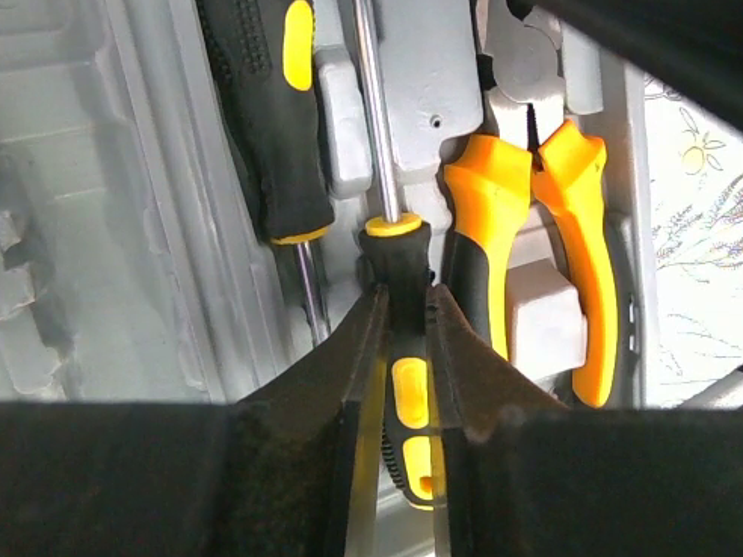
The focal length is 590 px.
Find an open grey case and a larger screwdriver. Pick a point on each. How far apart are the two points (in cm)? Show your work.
Open grey case: pixel (38, 157), depth ≈ 12.5 cm
Larger screwdriver: pixel (268, 52), depth ≈ 11.9 cm
Offset in the image plane ≈ 5.5 cm
Depth offset = 12.5 - 11.9 = 0.6 cm
Total distance = √(offset in the image plane² + depth offset²) = √(5.5² + 0.6²) = 5.5 cm
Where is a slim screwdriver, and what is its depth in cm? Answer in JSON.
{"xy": [370, 82], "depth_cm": 13.5}
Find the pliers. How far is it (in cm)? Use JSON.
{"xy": [574, 209], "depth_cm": 16.3}
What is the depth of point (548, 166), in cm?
15.9
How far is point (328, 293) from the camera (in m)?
0.14
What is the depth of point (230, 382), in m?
0.14
